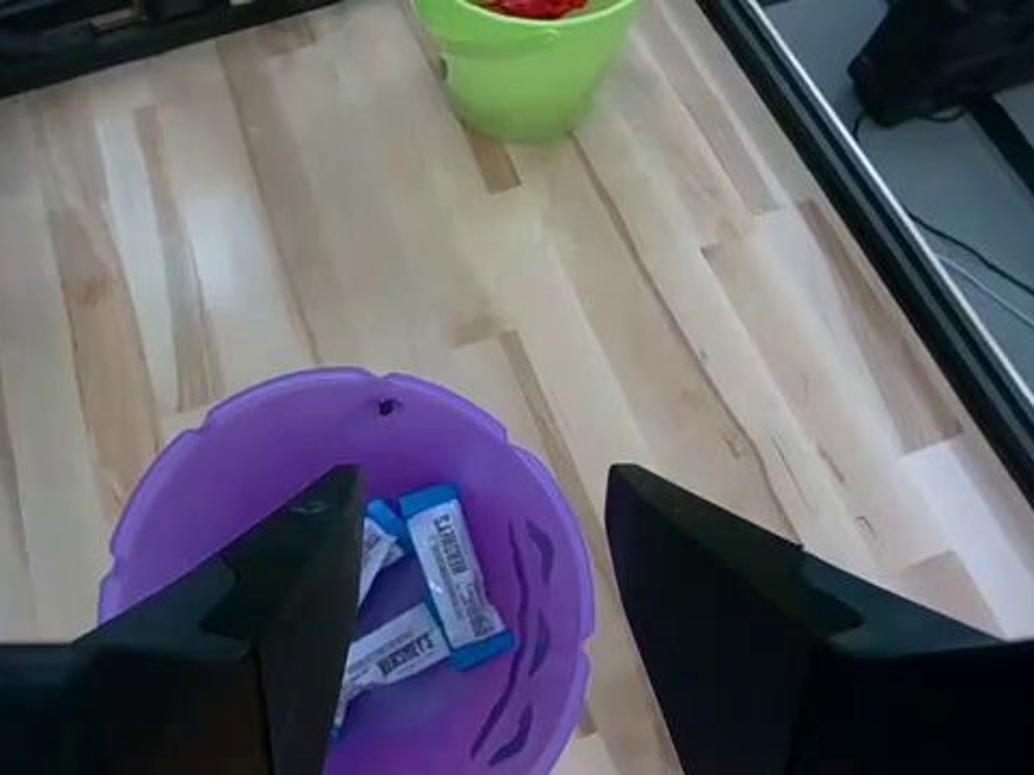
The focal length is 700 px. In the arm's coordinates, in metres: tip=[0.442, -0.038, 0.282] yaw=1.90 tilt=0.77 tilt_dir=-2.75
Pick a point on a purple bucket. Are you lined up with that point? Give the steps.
Purple bucket: pixel (485, 720)
Where the gripper would land, going straight down: (488, 628)
Error right in the image ≈ -0.003 m
Error up in the image ≈ -0.041 m
Image right, in the arm's axes = (cos(yaw), sin(yaw)) = (cos(1.90), sin(1.90)) = (-0.323, 0.946)
Image up, in the arm's axes = (-sin(yaw), cos(yaw)) = (-0.946, -0.323)
Move = error right * image right + error up * image up = -0.003 * (-0.323, 0.946) + (-0.041) * (-0.946, -0.323) = (0.040, 0.010) m
Target = tip + move = (0.442, -0.038) + (0.040, 0.010) = (0.482, -0.028) m
Length of the move = sqrt(0.040^2 + 0.010^2) = 0.041 m
Lined up (within 0.02 m)? 0.041 >= 0.02, so no
